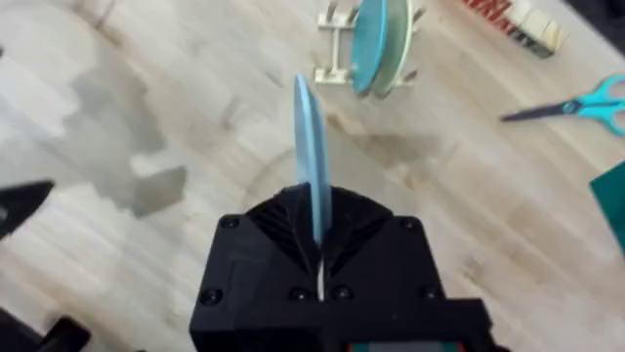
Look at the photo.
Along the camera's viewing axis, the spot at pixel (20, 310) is 0.464 m out.
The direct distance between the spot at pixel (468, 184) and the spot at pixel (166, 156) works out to 0.401 m.
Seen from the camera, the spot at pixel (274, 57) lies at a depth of 0.457 m.
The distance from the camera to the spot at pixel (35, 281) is 0.462 m.
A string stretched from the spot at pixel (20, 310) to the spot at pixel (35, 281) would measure 0.044 m.
